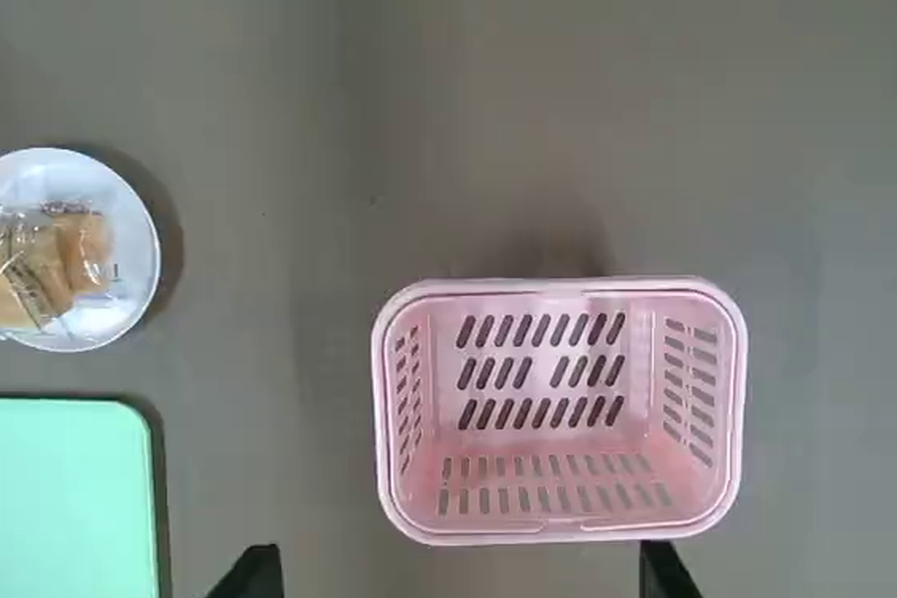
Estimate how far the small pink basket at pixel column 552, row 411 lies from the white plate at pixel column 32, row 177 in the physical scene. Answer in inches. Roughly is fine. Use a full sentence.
Taking depth into account, the white plate at pixel column 32, row 177 and the small pink basket at pixel column 552, row 411 are 21 in apart.
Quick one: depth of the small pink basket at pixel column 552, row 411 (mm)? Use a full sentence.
The range from the camera to the small pink basket at pixel column 552, row 411 is 610 mm.
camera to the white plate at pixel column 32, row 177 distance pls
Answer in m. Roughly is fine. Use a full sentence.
In camera coordinates, the white plate at pixel column 32, row 177 has a depth of 0.56 m.
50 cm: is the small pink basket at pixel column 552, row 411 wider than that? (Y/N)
N.
